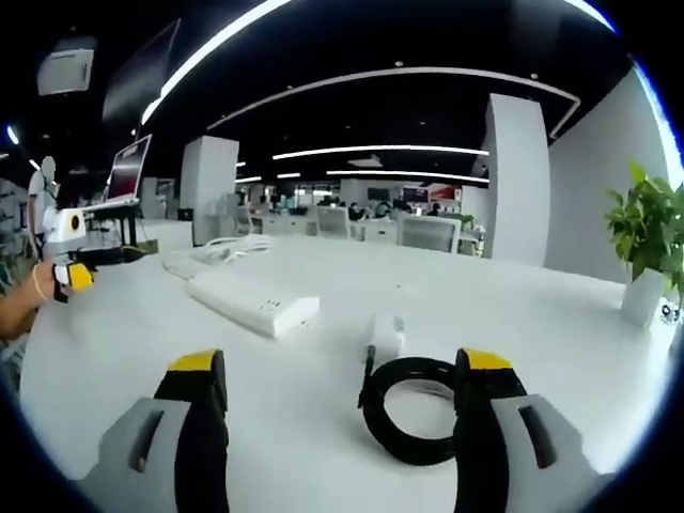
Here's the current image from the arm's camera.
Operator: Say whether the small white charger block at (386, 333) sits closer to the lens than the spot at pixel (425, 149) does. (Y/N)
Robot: Y
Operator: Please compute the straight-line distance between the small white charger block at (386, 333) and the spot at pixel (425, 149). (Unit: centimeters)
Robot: They're about 497.2 cm apart.
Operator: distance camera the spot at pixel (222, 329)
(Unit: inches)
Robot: The spot at pixel (222, 329) sits about 9.5 in away.
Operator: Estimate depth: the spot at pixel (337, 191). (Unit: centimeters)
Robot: Maybe 490.5 cm.
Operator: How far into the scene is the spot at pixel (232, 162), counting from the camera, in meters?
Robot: I'd say 4.161 m.
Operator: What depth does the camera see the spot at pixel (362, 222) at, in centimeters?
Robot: About 276.0 cm from the camera.
